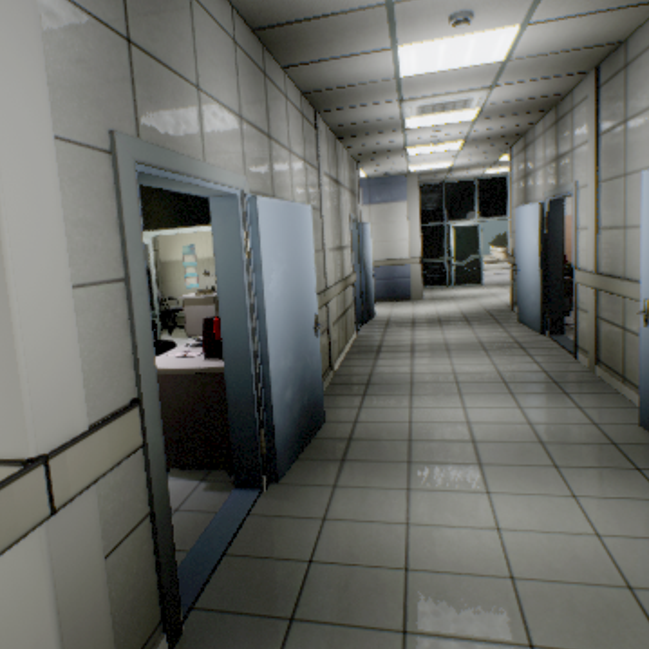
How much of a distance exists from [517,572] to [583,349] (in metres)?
5.11

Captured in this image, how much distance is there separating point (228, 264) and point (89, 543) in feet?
7.57

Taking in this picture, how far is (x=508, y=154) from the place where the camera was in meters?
12.4

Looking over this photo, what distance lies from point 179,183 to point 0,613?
80.8 inches

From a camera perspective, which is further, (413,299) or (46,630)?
(413,299)

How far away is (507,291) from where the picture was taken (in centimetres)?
1661

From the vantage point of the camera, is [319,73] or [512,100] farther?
[512,100]

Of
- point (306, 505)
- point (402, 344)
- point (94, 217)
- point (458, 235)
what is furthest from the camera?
point (458, 235)

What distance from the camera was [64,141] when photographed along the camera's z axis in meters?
1.82

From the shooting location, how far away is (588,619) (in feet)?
8.85

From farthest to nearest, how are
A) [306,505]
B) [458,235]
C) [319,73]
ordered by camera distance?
[458,235], [319,73], [306,505]

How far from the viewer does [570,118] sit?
7.78 meters

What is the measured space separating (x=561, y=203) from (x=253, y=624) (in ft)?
26.9

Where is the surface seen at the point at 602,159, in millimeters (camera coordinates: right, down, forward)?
(2833, -1711, 6559)

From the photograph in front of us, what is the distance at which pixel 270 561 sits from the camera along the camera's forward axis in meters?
3.16

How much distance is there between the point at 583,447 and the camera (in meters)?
4.76

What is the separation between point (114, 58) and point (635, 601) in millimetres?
3240

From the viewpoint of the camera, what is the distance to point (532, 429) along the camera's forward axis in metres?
5.22

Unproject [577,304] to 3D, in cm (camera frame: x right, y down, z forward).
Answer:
(308, -24, 778)

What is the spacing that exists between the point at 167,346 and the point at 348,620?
375 centimetres

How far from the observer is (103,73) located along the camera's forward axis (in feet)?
6.90

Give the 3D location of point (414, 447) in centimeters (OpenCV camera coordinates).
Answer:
(70, 100, 487)

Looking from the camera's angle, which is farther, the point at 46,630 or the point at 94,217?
the point at 94,217
